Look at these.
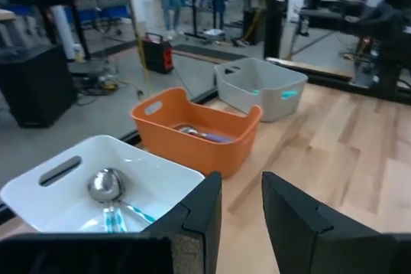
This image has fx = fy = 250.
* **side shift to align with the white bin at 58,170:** Left: 0.218 meters.
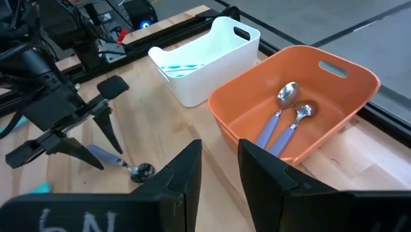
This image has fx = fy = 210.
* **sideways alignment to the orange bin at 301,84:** Right: 0.161 meters.
